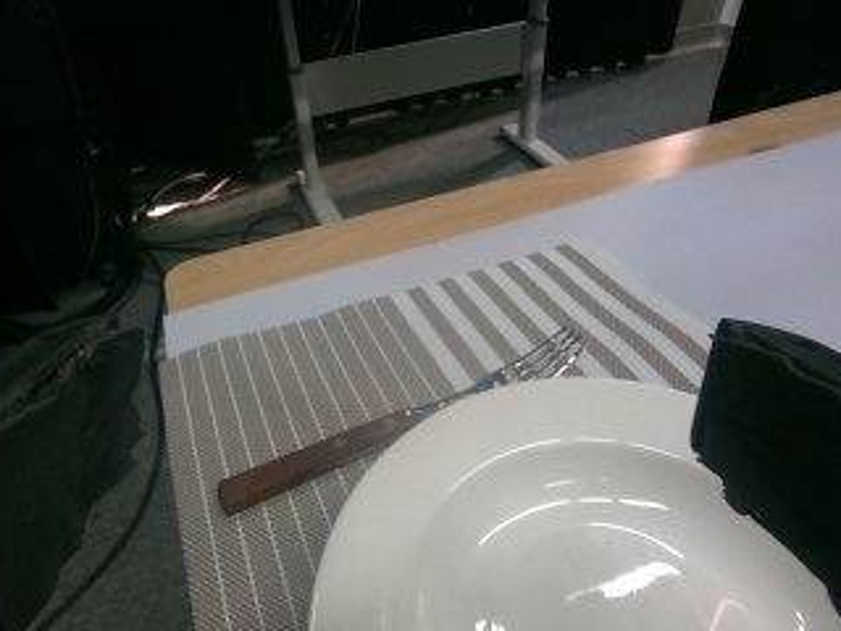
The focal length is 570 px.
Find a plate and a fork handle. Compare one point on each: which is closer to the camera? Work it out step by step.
Plate: at (534, 519), depth ≈ 23.2 cm
Fork handle: at (308, 464), depth ≈ 26.8 cm
Depths: 23.2 < 26.8
Closer: plate
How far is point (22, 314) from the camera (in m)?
1.219
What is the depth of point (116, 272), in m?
1.468
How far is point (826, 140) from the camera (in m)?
0.481
